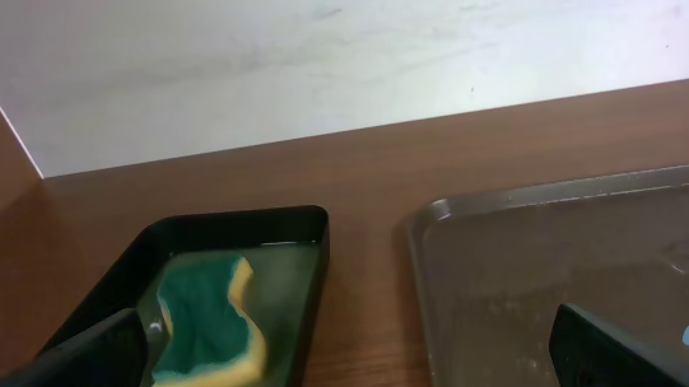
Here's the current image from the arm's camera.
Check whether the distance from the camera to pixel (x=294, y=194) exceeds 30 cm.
yes
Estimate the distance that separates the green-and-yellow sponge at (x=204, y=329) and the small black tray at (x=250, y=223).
12.7 cm
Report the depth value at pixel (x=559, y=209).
37.5 cm
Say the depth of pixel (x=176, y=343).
28.1 cm
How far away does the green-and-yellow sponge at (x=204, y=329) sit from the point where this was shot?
28.9 cm
